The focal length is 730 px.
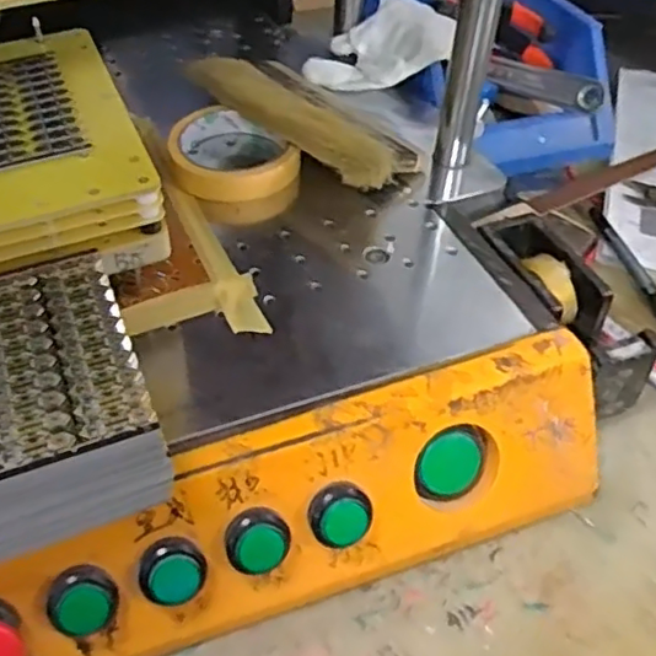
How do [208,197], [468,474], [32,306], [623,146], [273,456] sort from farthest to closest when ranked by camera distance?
[623,146] → [208,197] → [468,474] → [273,456] → [32,306]

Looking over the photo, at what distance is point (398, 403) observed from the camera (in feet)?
1.250

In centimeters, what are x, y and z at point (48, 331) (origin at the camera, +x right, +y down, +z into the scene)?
(-12.7, 0.1, 31.7)

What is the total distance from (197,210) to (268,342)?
12.5 centimetres

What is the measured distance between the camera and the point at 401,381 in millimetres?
391

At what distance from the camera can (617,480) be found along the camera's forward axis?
46.1 cm

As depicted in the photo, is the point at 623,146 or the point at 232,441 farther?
the point at 623,146

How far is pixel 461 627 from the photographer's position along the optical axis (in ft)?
1.303

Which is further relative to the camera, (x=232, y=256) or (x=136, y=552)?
(x=232, y=256)

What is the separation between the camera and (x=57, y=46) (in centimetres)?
45.1

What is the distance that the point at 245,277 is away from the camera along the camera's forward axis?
0.440m

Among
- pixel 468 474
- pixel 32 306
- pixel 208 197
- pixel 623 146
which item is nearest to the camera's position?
pixel 32 306

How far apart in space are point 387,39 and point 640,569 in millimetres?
421

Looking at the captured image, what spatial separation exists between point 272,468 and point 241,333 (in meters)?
0.085

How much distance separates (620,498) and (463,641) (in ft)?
0.432

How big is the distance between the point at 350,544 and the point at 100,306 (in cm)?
17.3

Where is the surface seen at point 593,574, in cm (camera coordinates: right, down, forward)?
(13.8, 13.0, 42.2)

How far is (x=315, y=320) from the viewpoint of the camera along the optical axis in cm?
42.4

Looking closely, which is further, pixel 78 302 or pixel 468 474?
pixel 468 474

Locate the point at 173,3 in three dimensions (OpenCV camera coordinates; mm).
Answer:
(-162, -338, 719)

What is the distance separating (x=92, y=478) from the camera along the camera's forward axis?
28.7 cm

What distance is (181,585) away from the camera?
13.59 inches
